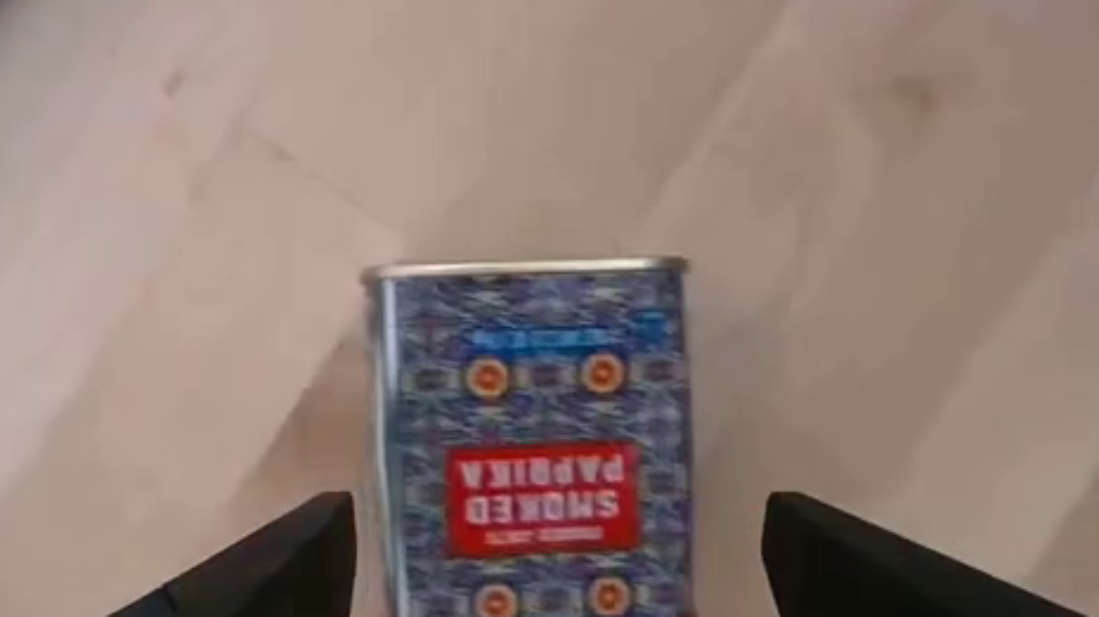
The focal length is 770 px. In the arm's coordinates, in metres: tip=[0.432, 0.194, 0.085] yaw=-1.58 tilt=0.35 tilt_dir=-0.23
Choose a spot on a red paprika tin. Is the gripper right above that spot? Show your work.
Red paprika tin: at (530, 466)
Where the gripper would land: (525, 503)
Offset right in the picture ≈ 0.001 m
Offset up in the picture ≈ 0.007 m
Picture right, in the arm's axes = (cos(yaw), sin(yaw)) = (cos(-1.58), sin(-1.58)) = (-0.009, -1.000)
Picture up, in the arm's axes = (-sin(yaw), cos(yaw)) = (1.000, -0.009)
Move = offset right * picture right + offset up * picture up = 0.001 * (-0.009, -1.000) + 0.007 * (1.000, -0.009) = (0.007, -0.001) m
Goal = tip + move = (0.432, 0.194) + (0.007, -0.001) = (0.439, 0.193) m
Distance to move = sqrt(0.007^2 + (-0.001)^2) = 0.007 m
Lined up (within 0.02 m)? 0.007 < 0.02, so yes
